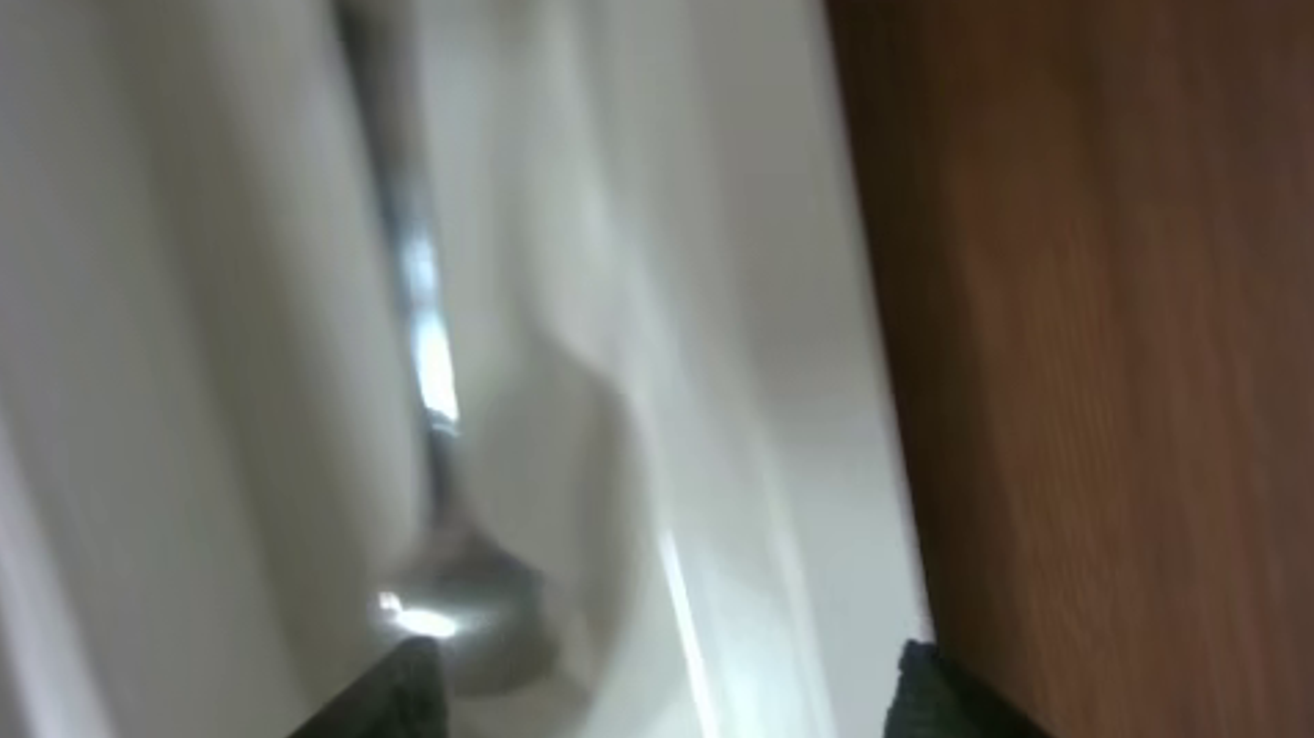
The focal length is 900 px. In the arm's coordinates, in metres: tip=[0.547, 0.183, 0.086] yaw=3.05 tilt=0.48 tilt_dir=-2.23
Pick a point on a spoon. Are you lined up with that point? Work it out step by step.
Spoon: at (469, 596)
Going straight down, the gripper lands at: (552, 522)
Gap right in the picture ≈ -0.017 m
Gap up in the picture ≈ -0.014 m
Picture right, in the arm's axes = (cos(yaw), sin(yaw)) = (cos(3.05), sin(3.05)) = (-0.996, 0.091)
Picture up, in the arm's axes = (-sin(yaw), cos(yaw)) = (-0.091, -0.996)
Move = gap right × picture right + gap up × picture up = -0.017 × (-0.996, 0.091) + (-0.014) × (-0.091, -0.996) = (0.018, 0.012) m
Goal = tip + move = (0.547, 0.183) + (0.018, 0.012) = (0.565, 0.195) m
Length of the move = √(0.018² + 0.012²) = 0.022 m
Lined up (within 0.02 m)? 0.022 ≥ 0.02, so no
